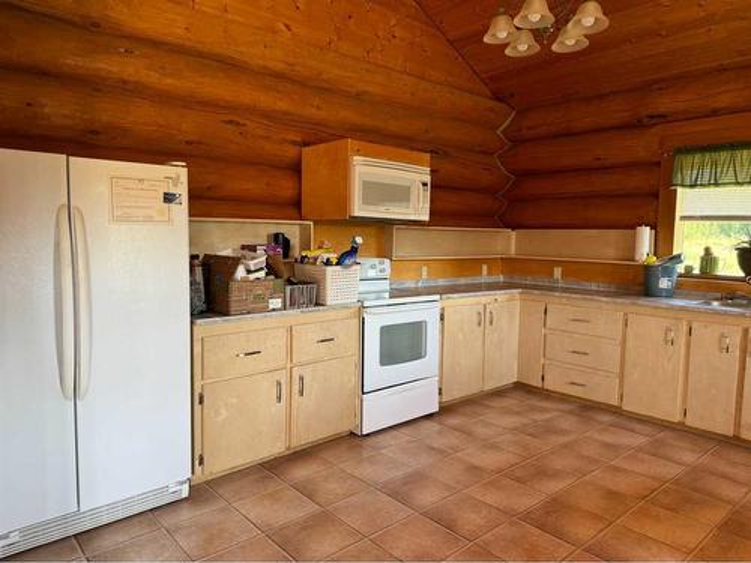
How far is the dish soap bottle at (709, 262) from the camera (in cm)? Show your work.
Edge pixels: (708, 246), (707, 275)
True size ≈ 23.4 cm
Size in the image = √((708 - 707)² + (275 - 246)²) = 29 px
Focal length ≈ 530 px
Depth = focal length × true size / size in the image = 530 × 23.4 / 29 = 427.7 cm
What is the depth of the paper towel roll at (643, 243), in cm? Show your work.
Edge pixels: (643, 224), (642, 262)
True size ≈ 31.1 cm
Size in the image = √((643 - 642)² + (262 - 224)²) = 38 px
Depth = focal length × true size / size in the image = 530 × 31.1 / 38 = 433.8 cm
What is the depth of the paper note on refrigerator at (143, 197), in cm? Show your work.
Edge pixels: (109, 207), (170, 207)
True size ≈ 28.0 cm
Size in the image = 170 - 109 = 61 px
Depth = focal length × true size / size in the image = 530 × 28.0 / 61 = 243.3 cm
